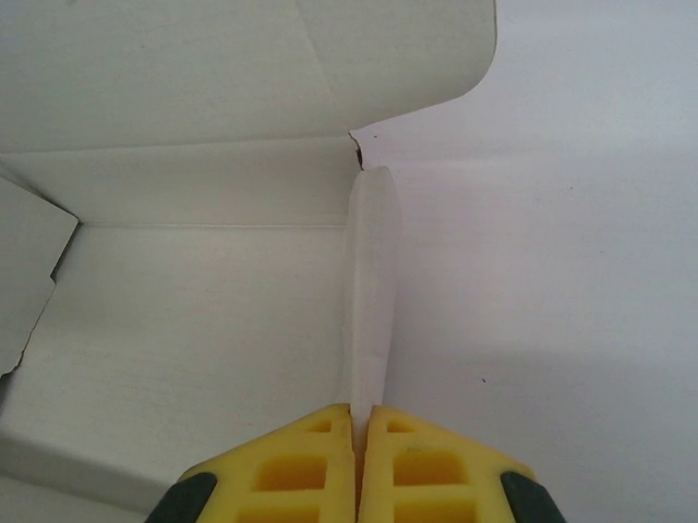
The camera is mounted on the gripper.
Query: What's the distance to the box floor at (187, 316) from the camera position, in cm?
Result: 15.5 cm
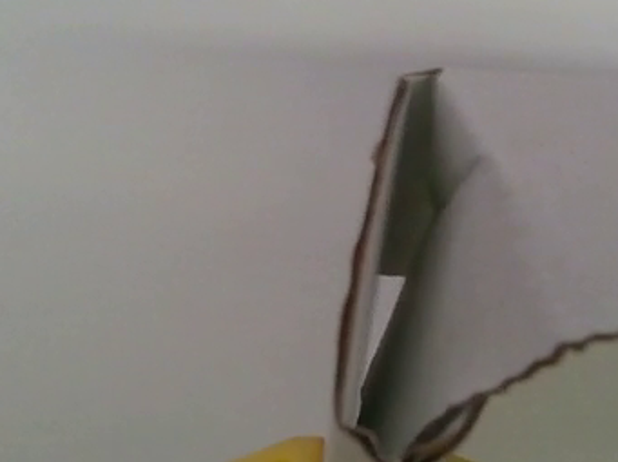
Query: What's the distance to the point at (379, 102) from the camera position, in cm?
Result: 25.4 cm
